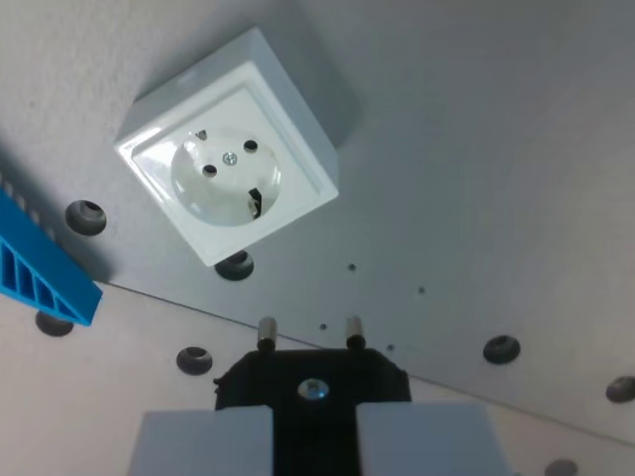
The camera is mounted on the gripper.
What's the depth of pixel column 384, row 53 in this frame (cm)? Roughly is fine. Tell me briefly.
I'd say 30 centimeters.
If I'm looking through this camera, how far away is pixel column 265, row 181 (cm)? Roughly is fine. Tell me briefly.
Estimated at 29 centimeters.
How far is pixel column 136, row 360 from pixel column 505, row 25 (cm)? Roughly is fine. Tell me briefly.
Estimated: 22 centimeters.
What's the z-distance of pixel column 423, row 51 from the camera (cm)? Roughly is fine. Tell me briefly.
Approximately 30 centimeters.
